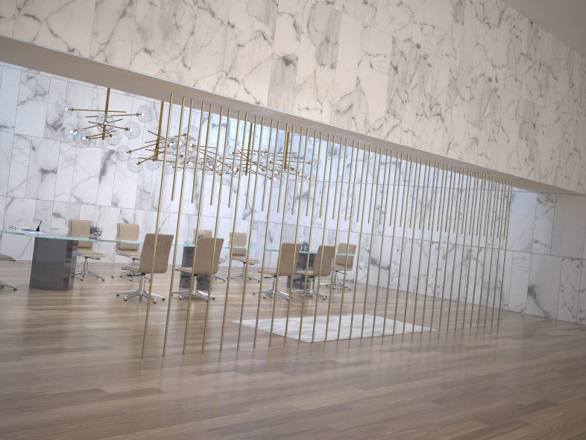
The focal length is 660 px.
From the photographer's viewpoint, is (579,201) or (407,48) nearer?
(407,48)

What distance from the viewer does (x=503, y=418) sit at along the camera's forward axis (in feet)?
18.0

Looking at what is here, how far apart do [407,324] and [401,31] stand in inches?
175

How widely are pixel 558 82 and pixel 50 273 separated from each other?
29.7 feet

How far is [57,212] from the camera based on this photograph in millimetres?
13496

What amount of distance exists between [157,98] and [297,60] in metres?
1.49

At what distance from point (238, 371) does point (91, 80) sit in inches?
118

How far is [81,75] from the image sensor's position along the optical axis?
5.84 meters

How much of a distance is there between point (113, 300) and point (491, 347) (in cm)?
521

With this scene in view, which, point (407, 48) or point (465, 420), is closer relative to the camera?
point (465, 420)

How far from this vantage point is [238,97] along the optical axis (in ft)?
20.6

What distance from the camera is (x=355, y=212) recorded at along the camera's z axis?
1696 cm

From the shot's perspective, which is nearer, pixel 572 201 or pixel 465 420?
pixel 465 420

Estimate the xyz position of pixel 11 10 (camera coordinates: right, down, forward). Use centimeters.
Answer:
(-201, -150, 459)

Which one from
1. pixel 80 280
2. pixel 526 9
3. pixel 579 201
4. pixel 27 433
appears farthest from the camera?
pixel 579 201

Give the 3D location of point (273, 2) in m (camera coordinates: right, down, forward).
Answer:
(-0.20, -2.16, 6.50)

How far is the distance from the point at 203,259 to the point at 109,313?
2293 mm

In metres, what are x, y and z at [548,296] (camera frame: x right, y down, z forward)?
(5.11, 1.53, 13.61)

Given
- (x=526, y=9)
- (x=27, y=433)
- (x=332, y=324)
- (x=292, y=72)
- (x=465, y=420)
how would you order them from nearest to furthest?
(x=27, y=433) < (x=465, y=420) < (x=292, y=72) < (x=332, y=324) < (x=526, y=9)

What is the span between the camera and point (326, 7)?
709 cm

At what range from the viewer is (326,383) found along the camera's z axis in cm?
594

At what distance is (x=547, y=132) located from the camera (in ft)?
38.0

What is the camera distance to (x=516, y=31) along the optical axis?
1043 centimetres
